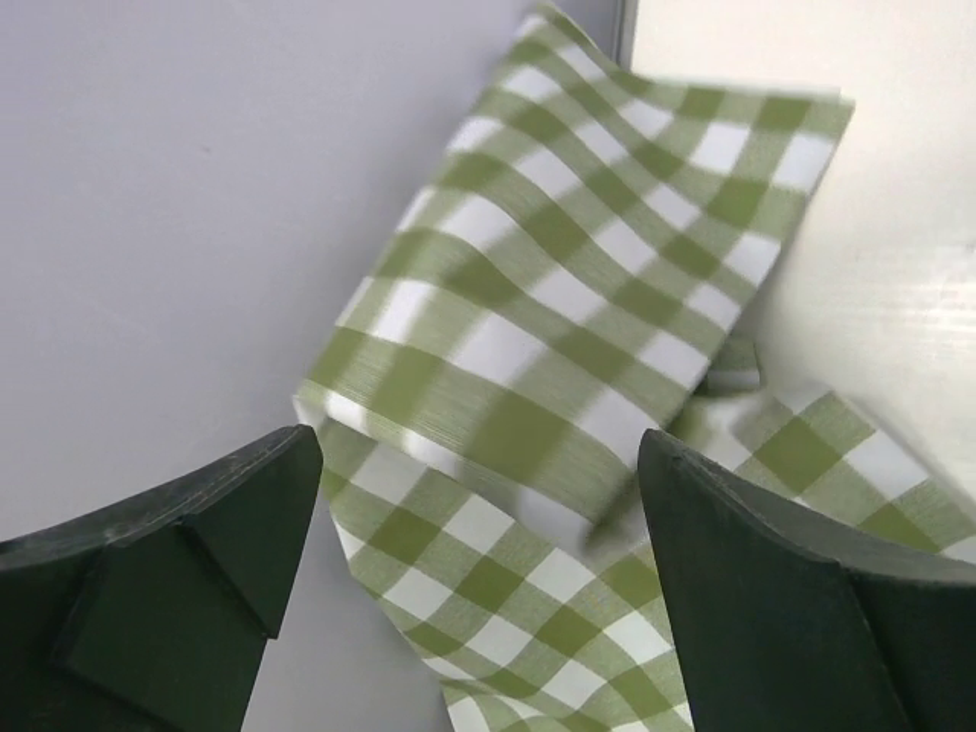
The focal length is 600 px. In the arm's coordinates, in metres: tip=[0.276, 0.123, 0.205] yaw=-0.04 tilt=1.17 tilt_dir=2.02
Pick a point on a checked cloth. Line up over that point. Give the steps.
Checked cloth: pixel (580, 305)
Where the gripper would land: (753, 430)
Gap right in the image: about -0.051 m
Gap up in the image: about 0.052 m
Image right, in the arm's axes = (cos(yaw), sin(yaw)) = (cos(-0.04), sin(-0.04)) = (0.999, -0.040)
Image up, in the arm's axes = (-sin(yaw), cos(yaw)) = (0.040, 0.999)
Move = gap right * image right + gap up * image up = -0.051 * (0.999, -0.040) + 0.052 * (0.040, 0.999) = (-0.049, 0.054) m
New position = tip + move = (0.276, 0.123) + (-0.049, 0.054) = (0.227, 0.177) m
Length of the move = sqrt((-0.049)^2 + 0.054^2) = 0.073 m
Lined up before moving (within 0.02 m)? 0.073 >= 0.02, so no
